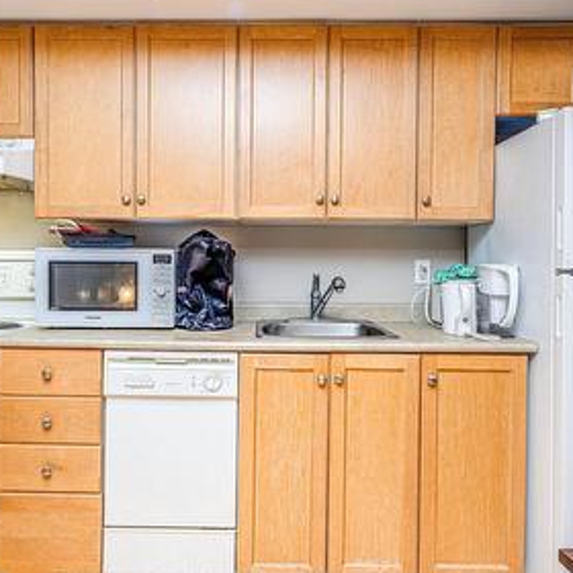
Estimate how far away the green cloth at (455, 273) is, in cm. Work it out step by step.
Edge pixels: (433, 275), (477, 270)
Real span ~ 17.2 cm
Span in the image = sqrt((477 - 433)**2 + (275 - 270)**2) = 44 px
Focal length ~ 570 px
Depth = focal length * real span / span in the image = 570 * 17.2 / 44 = 222.8 cm
